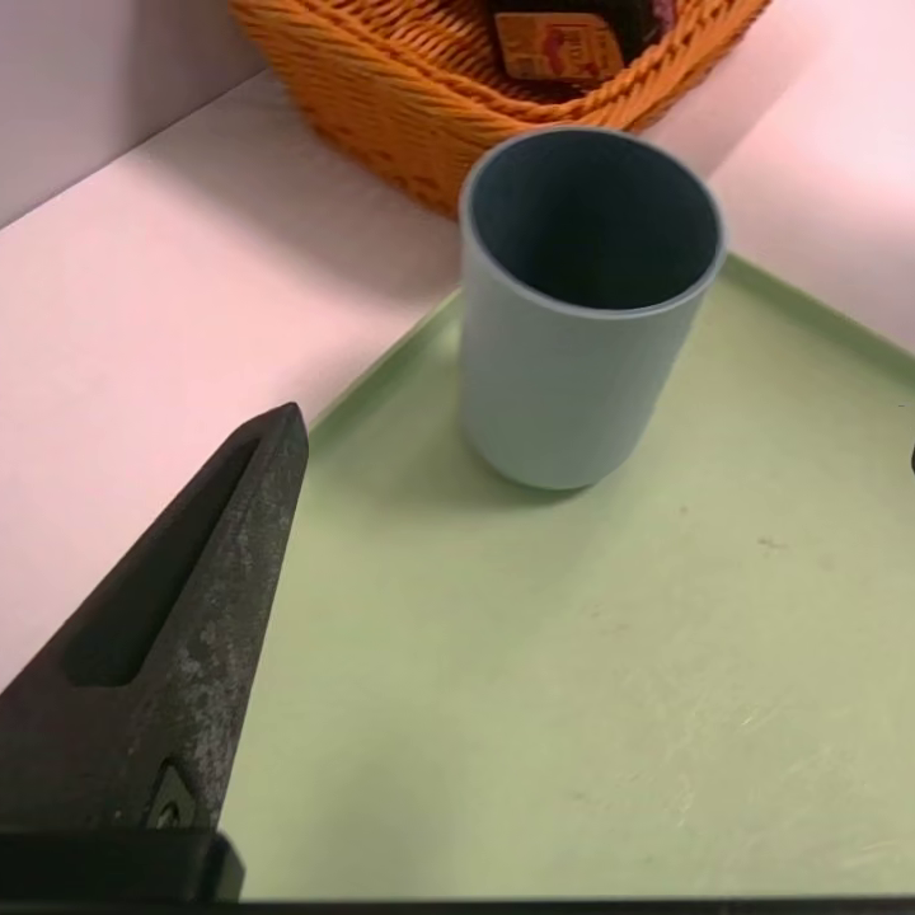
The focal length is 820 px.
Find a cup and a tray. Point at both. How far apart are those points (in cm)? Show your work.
Cup: pixel (595, 249), depth ≈ 26.5 cm
Tray: pixel (634, 688), depth ≈ 26.1 cm
Difference across the image ≈ 14.1 cm
Depth difference = 26.5 − 26.1 = 0.4 cm
Total distance = √(difference across the image² + depth difference²) = √(14.1² + 0.4²) = 14.1 cm
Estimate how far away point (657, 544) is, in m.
0.289
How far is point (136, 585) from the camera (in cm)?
8.4
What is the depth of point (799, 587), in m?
0.285
